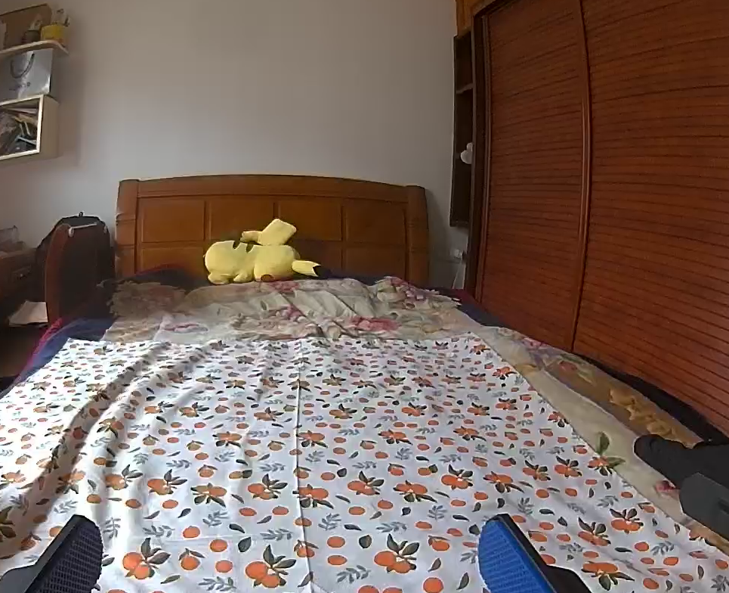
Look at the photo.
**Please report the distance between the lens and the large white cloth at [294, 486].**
59.4 centimetres.

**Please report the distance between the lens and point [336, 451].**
70.7 centimetres.

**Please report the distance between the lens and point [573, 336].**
137.8 centimetres.

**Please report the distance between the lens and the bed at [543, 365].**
108.3 centimetres.

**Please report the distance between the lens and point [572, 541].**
49.4 centimetres.

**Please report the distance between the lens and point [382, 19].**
221.7 centimetres.

